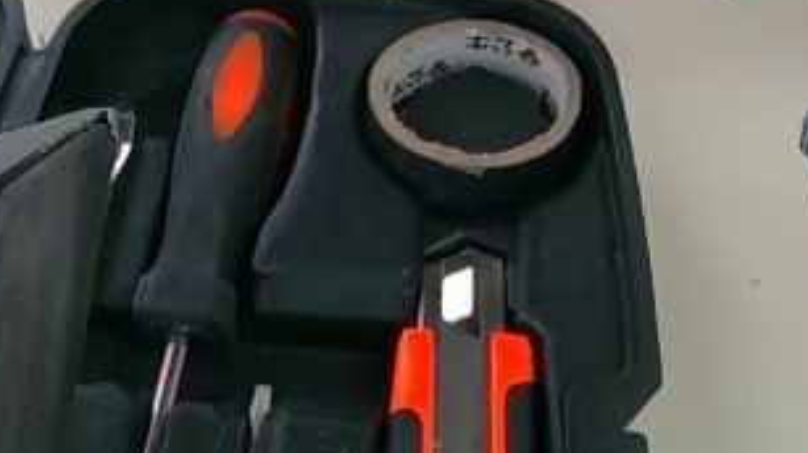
narrower than 2cm, the round dark tape roll?
[a] Yes
[b] No
b
Between the round dark tape roll near (467, 180) and the screwdriver near (232, 135), how far is it?
[a] 5.3cm
[b] 1.2cm
[c] 2.5cm
a
Quick one: depth of the screwdriver near (232, 135)?
[a] 97.7cm
[b] 23.3cm
[c] 60.6cm
[d] 37.6cm
b
